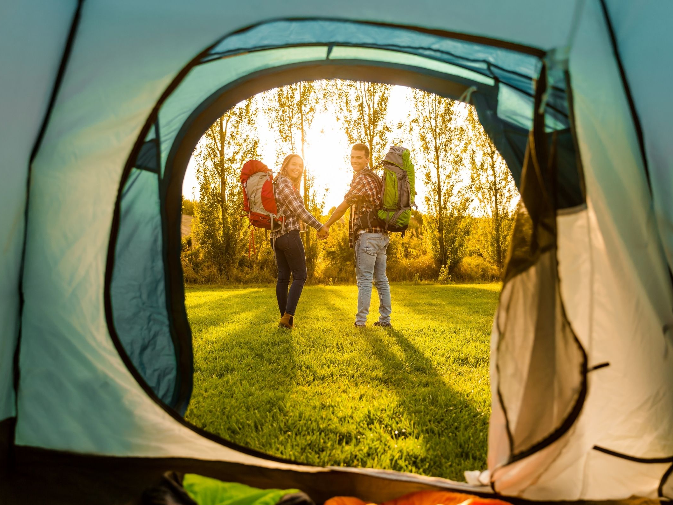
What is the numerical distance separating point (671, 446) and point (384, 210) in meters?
2.84

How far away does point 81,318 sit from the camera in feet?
5.15

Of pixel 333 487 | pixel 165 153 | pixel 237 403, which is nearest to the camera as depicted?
pixel 333 487

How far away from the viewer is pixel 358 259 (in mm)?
3933

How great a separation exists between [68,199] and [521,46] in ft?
5.16

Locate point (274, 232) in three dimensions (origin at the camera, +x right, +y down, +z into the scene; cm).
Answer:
(-52, -17, 371)

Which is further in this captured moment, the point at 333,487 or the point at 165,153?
the point at 165,153

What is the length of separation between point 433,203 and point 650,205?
9750mm

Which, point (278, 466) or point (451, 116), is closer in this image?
point (278, 466)

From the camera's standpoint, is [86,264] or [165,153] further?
[165,153]

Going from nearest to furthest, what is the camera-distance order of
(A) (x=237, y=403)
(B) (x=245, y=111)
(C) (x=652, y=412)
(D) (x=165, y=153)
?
(C) (x=652, y=412) → (D) (x=165, y=153) → (A) (x=237, y=403) → (B) (x=245, y=111)

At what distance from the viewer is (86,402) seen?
5.10ft

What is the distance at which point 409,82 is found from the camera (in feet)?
6.28

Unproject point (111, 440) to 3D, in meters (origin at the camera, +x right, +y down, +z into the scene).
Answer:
(-0.78, 0.65, 1.55)

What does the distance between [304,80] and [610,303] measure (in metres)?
1.52

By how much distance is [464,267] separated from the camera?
35.8 feet

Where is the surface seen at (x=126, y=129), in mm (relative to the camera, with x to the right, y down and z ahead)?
(-753, -442, 1600)

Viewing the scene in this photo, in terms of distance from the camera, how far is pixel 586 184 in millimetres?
1216

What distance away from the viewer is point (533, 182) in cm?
123

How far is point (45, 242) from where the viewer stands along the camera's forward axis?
1532mm

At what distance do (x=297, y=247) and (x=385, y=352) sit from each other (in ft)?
3.68

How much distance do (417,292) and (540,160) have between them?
687 cm

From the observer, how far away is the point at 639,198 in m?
1.24
